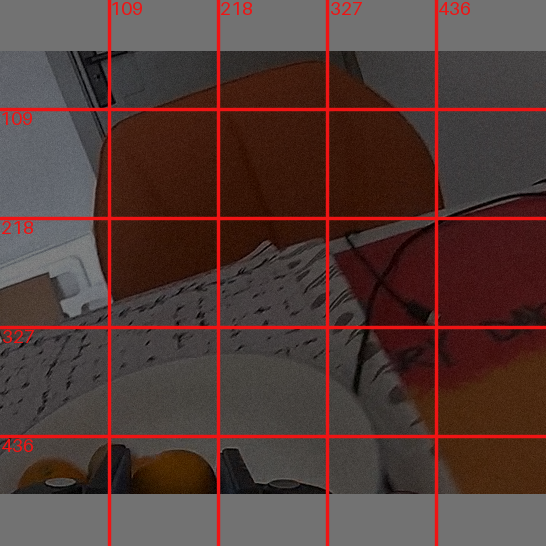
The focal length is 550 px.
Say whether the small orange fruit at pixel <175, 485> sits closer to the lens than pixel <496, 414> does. yes
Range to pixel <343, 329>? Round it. 0.36 meters
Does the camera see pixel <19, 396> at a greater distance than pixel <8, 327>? no
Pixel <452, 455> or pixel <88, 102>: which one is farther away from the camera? pixel <88, 102>
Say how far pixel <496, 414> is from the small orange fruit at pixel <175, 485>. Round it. 0.21 meters
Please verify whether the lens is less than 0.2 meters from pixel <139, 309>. no
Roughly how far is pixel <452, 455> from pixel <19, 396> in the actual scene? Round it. 0.33 meters
